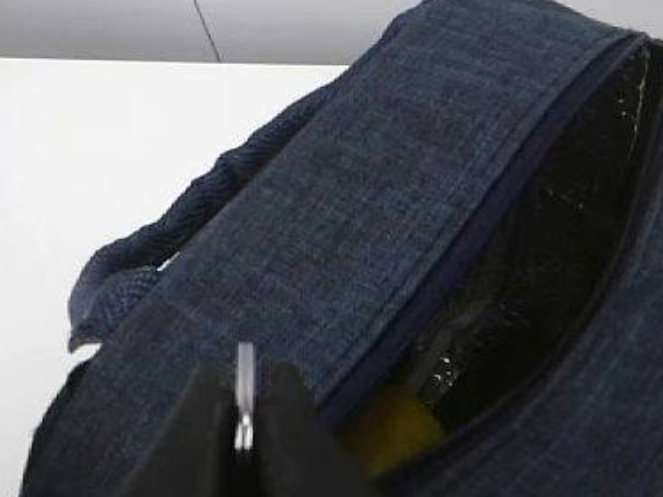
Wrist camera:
[request] Is the separation between pixel (89, 66) and the camera under 30 centimeters? (Y/N)
[reply] N
[request] From the camera, how far is pixel (46, 30), in centimeters?
[reply] approx. 73.4 centimeters
[request] From pixel (55, 239), how far is pixel (45, 324), in centimeters?
[reply] approx. 6.8 centimeters
